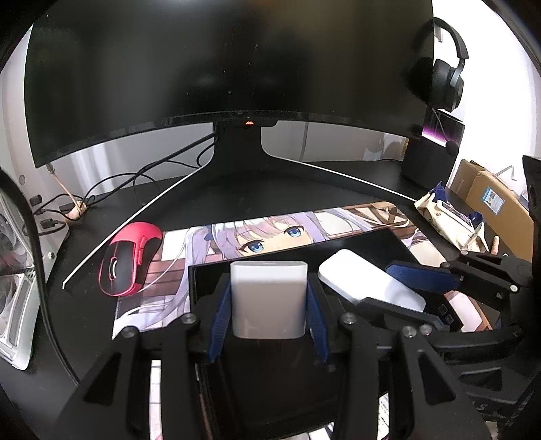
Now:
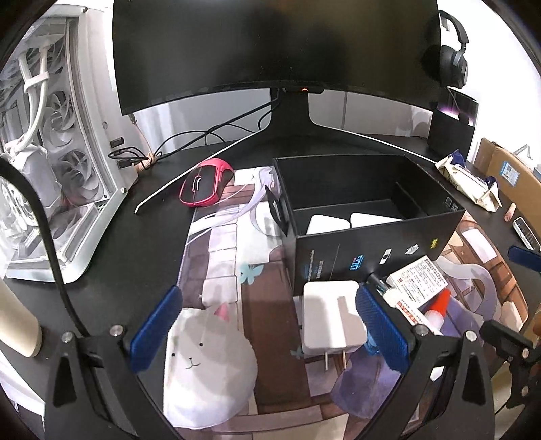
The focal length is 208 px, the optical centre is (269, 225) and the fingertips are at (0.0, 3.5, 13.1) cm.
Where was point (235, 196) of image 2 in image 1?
[161, 281]
